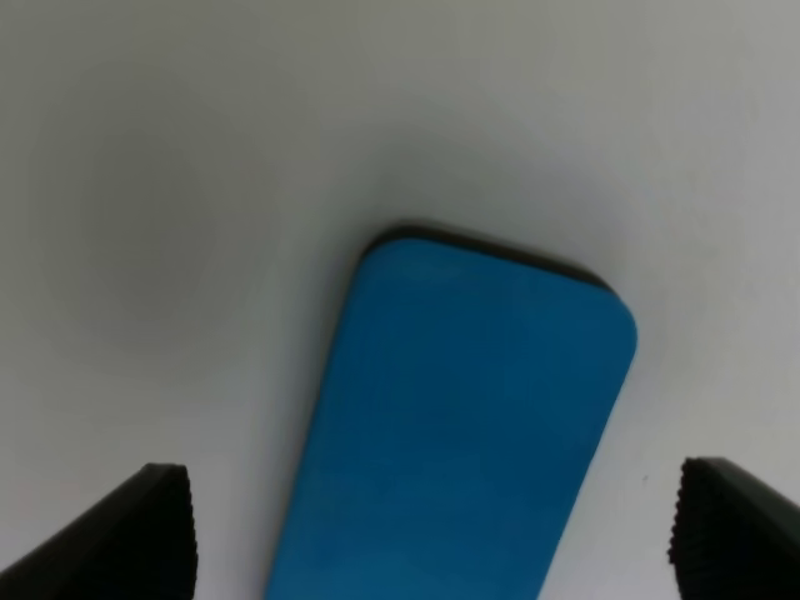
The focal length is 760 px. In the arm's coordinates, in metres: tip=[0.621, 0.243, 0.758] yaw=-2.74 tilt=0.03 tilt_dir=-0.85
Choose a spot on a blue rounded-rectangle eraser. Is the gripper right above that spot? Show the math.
Blue rounded-rectangle eraser: pixel (479, 363)
Where the gripper would land: (425, 441)
Gap right in the picture ≈ 0.009 m
Gap up in the picture ≈ 0.014 m
Picture right, in the arm's axes = (cos(yaw), sin(yaw)) = (cos(-2.74), sin(-2.74)) = (-0.920, -0.391)
Picture up, in the arm's axes = (-sin(yaw), cos(yaw)) = (0.391, -0.920)
Move = gap right · picture right + gap up · picture up = 0.009 · (-0.920, -0.391) + 0.014 · (0.391, -0.920) = (-0.003, -0.016) m
Goal = tip + move = (0.621, 0.243) + (-0.003, -0.016) = (0.618, 0.227) m
Length of the move = √((-0.003)² + (-0.016)²) = 0.016 m
Lined up (within 0.02 m)? 0.016 < 0.02, so yes
